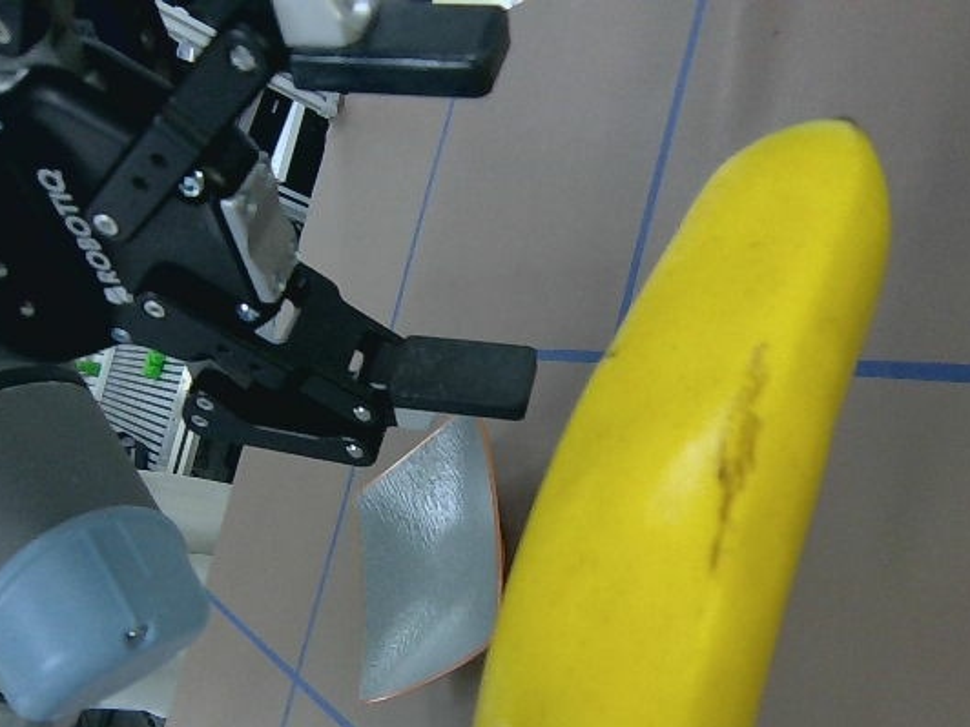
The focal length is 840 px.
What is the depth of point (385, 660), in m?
0.723
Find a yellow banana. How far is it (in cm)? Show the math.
Pixel: (660, 551)
Edge pixels: (550, 468), (803, 537)
Apparent size = sqrt((803 - 550)**2 + (537 - 468)**2) = 262 px
Physical size ~ 4.1 cm
Distance = focal length * physical size / apparent size = 840 * 4.1 / 262 = 13.1 cm
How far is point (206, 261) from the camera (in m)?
0.216
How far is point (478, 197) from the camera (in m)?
0.910
